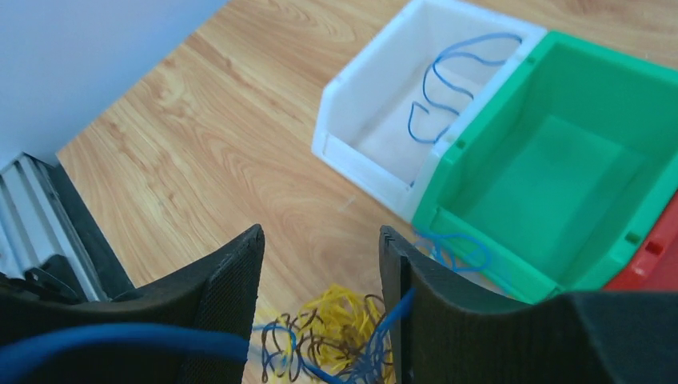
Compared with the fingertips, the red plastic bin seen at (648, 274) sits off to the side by 17.5 cm to the right.
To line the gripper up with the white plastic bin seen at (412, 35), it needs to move 8.0 cm to the right.
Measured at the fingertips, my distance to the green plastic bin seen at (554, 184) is 24.1 cm.
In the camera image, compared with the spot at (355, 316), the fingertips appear higher.
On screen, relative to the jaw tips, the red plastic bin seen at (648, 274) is lower.
